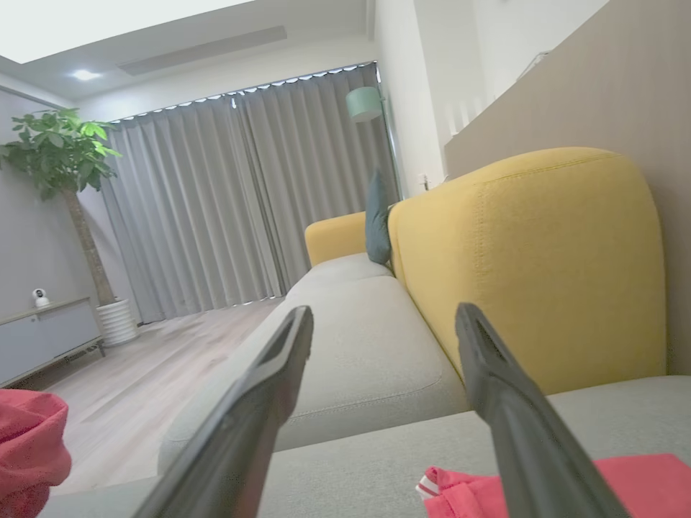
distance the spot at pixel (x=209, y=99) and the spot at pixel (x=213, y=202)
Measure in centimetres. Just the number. 99.6
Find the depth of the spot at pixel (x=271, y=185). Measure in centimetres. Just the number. 380.5
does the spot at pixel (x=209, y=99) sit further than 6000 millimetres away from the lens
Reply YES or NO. NO
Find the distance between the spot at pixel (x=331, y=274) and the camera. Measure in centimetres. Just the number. 197.2
